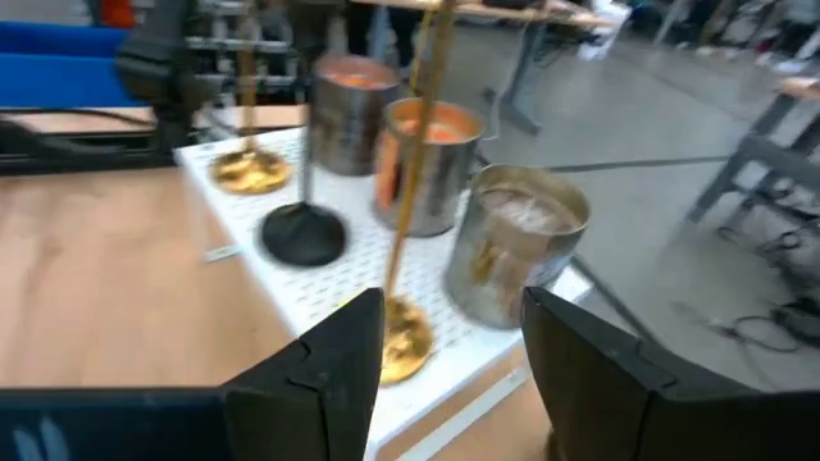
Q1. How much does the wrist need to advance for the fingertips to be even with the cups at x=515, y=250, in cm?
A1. 12.6 cm

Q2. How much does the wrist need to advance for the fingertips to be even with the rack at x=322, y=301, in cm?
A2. 14.4 cm

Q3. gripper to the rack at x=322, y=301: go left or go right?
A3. left

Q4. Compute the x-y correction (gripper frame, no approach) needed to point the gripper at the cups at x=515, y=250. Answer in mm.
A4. right: 50 mm / down: 39 mm

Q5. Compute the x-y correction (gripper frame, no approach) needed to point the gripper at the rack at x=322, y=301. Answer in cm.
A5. left: 6.9 cm / down: 8.3 cm

